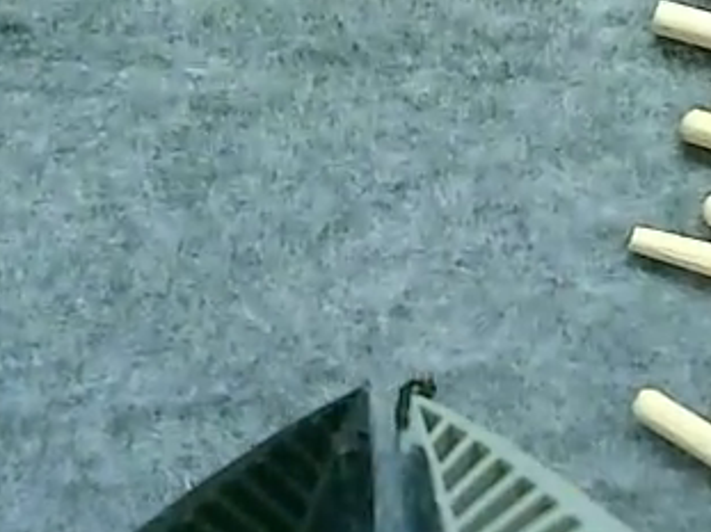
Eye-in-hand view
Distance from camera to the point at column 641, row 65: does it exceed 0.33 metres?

No.

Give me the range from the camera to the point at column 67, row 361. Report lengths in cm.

~18.3 centimetres.

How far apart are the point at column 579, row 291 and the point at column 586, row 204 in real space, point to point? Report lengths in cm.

~1.4 centimetres.

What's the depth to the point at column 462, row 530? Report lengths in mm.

~109 millimetres.

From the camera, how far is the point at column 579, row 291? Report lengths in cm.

~16.5 centimetres.

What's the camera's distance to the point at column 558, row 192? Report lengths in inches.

~6.7 inches.

